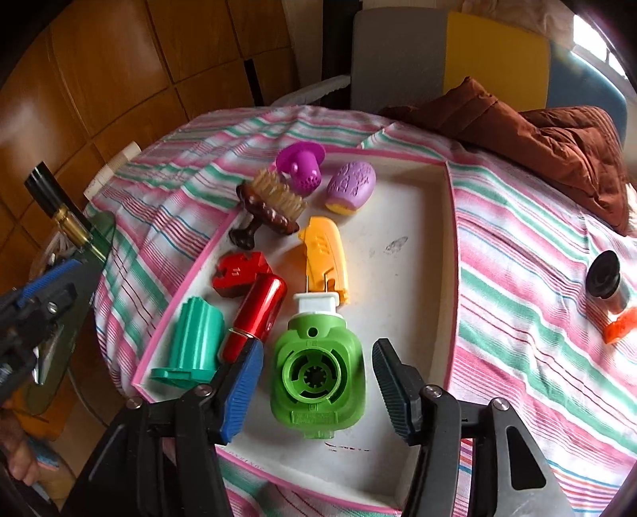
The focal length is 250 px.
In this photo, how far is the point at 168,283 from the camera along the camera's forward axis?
21.4cm

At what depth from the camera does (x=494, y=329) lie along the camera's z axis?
14.5 centimetres

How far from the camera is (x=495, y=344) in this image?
13.8 cm

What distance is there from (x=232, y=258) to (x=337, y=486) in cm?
18.5

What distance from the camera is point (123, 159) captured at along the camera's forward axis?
55.9cm

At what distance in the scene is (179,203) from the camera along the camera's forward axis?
0.301 m

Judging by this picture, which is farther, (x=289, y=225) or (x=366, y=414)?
(x=289, y=225)

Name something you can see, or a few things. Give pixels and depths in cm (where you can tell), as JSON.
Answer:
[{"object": "pink-rimmed tray", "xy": [452, 255], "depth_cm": 15.7}, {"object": "red puzzle-shaped block", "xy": [239, 275], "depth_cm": 18.4}, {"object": "striped bed", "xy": [538, 318]}]

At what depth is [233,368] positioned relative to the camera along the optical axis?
90 mm

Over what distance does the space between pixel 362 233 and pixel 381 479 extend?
0.624ft

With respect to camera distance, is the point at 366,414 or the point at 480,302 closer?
the point at 366,414

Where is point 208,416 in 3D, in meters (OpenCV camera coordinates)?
(-0.036, 0.046, 0.066)

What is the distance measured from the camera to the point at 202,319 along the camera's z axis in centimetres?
14.7

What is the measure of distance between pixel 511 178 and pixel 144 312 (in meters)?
0.481

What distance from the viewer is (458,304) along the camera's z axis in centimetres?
12.8

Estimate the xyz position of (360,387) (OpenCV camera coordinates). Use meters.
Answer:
(0.022, 0.054, 0.111)

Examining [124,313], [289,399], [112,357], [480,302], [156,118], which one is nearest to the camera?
[289,399]

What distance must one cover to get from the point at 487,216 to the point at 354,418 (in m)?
0.233
